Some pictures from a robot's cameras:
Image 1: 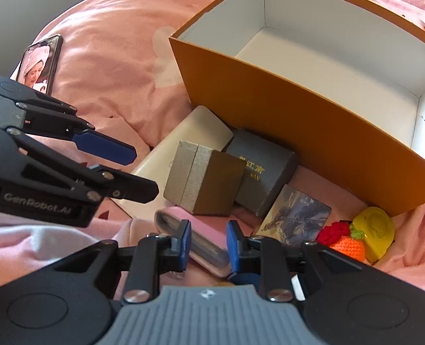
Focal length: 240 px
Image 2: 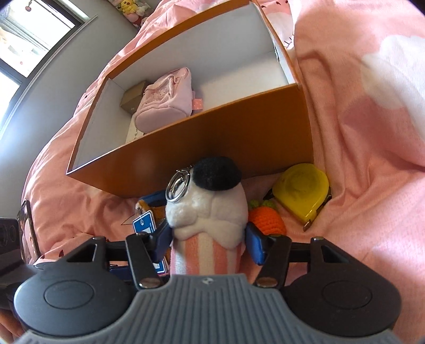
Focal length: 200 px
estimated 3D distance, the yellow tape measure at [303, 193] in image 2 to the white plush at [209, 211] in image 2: 98 millimetres
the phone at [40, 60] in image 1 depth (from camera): 252 millimetres
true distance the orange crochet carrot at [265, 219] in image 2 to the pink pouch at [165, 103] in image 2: 195 millimetres
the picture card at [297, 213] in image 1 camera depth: 234 millimetres
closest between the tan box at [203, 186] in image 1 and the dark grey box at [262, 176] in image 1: the tan box
